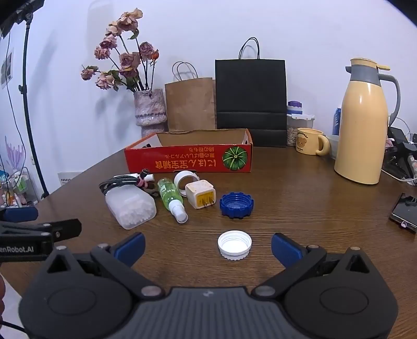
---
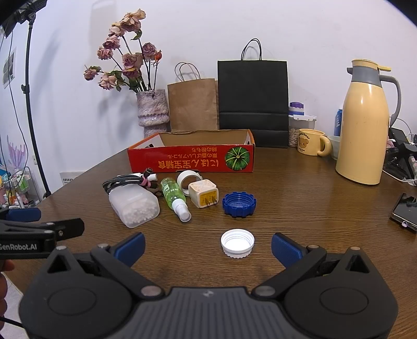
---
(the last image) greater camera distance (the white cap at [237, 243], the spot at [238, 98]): spot at [238, 98]
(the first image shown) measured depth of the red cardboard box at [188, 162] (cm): 46.9
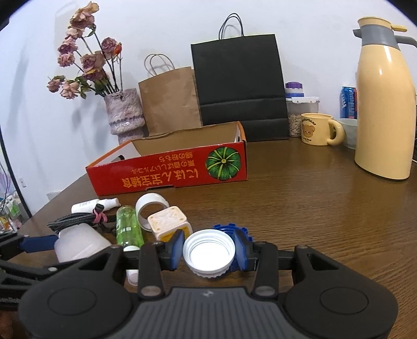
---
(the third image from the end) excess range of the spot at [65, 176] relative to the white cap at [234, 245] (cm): 88.3
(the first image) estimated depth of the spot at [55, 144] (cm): 101.4
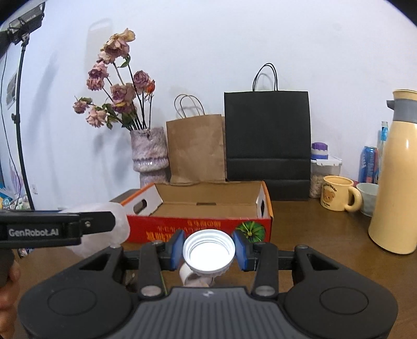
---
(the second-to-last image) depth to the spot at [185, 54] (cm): 55.8
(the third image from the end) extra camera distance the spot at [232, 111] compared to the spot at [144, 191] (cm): 34.9
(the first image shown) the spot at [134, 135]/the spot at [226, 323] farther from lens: spot at [134, 135]
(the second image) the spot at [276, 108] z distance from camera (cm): 61.7
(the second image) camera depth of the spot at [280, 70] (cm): 55.6
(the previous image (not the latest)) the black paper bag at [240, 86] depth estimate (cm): 49.3
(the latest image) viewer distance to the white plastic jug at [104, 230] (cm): 13.5
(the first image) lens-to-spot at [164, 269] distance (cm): 21.4
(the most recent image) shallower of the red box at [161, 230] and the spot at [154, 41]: red box at [161, 230]
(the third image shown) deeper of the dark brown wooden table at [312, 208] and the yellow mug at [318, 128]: yellow mug
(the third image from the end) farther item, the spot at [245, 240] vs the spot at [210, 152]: spot at [210, 152]
